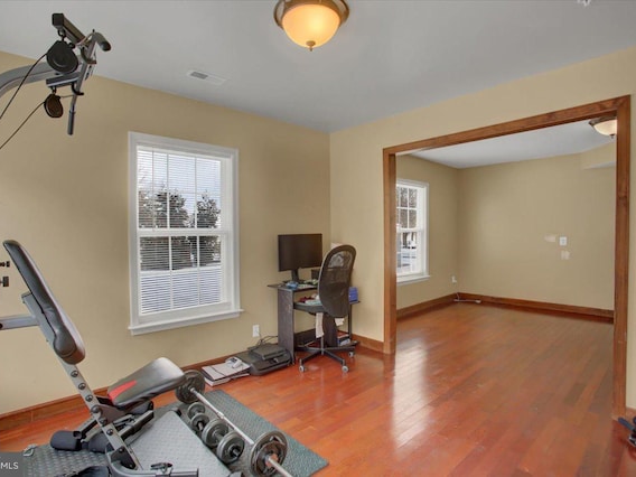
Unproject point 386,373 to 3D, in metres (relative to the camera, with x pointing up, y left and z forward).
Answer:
(-1.32, -0.67, 3.39)

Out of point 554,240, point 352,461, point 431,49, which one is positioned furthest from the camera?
point 554,240

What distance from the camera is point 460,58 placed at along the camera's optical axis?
2.60 meters

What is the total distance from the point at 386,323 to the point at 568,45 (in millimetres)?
2926

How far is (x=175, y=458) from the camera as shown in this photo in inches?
78.7

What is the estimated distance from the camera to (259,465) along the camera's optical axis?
5.93 ft

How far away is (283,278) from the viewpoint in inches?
160

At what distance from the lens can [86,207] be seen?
2678 mm

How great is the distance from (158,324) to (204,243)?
875 millimetres

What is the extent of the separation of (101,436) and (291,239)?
2.43 m

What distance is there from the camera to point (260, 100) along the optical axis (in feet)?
11.0

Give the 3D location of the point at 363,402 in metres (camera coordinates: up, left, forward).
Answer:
(-1.33, -0.36, 2.79)

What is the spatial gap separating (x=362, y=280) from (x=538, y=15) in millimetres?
2932

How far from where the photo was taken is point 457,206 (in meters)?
7.05

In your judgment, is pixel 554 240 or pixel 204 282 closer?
pixel 204 282

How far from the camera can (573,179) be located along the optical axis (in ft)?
19.1

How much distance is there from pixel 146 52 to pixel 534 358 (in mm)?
4612

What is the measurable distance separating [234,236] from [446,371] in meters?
2.52

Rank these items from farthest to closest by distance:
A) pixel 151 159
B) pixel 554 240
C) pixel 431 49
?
pixel 554 240, pixel 151 159, pixel 431 49

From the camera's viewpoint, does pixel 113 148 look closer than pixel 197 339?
Yes

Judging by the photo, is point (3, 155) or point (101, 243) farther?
point (101, 243)

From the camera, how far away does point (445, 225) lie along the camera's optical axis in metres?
6.73

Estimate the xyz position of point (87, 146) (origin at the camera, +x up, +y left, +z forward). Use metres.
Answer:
(0.74, 1.85, 2.68)
